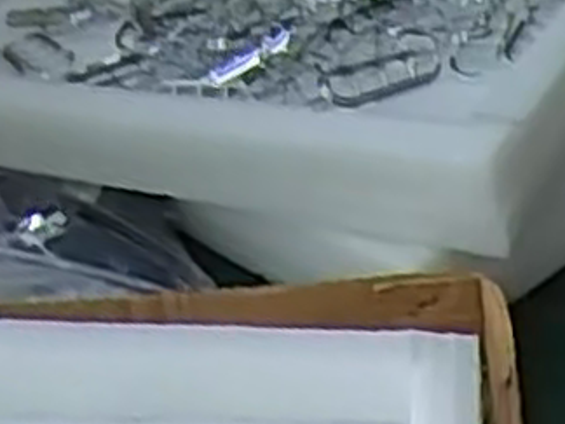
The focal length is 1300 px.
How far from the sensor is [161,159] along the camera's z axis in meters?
0.519

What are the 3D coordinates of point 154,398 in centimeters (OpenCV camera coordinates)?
(-4.0, 5.9, 41.4)

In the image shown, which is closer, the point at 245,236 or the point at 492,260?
the point at 492,260

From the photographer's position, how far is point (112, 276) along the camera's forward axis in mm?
519

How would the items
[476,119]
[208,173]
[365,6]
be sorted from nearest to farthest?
[476,119]
[208,173]
[365,6]

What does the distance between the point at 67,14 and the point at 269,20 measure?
114 millimetres

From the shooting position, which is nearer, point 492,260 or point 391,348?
point 391,348

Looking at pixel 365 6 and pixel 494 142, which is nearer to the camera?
pixel 494 142

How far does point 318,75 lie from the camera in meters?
0.529

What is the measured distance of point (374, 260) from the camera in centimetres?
49.5

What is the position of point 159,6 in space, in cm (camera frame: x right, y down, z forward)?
(-5.7, -9.7, 61.3)

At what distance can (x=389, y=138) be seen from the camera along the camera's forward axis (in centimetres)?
45.7

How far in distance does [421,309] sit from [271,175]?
0.078 meters

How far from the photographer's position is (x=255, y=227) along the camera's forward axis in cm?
52.5

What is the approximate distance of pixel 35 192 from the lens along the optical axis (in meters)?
0.571

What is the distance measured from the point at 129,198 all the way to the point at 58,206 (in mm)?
31

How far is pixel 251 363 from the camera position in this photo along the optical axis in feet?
1.345

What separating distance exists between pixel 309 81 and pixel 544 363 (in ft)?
0.494

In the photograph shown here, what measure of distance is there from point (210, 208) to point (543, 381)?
0.500 ft

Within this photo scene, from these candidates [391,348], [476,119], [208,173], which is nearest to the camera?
[391,348]

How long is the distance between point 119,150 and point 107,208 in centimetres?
3.7

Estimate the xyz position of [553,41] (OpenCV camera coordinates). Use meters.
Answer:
(0.109, -0.069, 0.515)

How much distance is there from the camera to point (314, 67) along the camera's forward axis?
0.543 m
